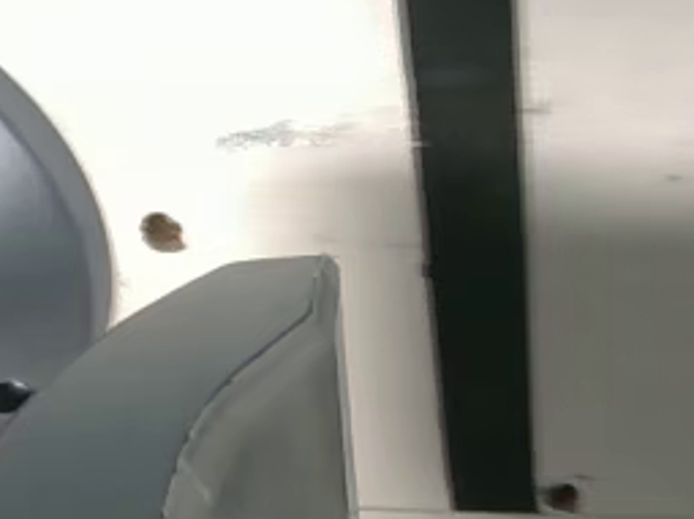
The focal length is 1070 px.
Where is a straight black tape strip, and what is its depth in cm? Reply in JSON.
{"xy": [461, 120], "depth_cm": 19.0}
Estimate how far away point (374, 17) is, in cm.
18.2
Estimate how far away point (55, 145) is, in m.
0.204
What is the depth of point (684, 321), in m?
0.205
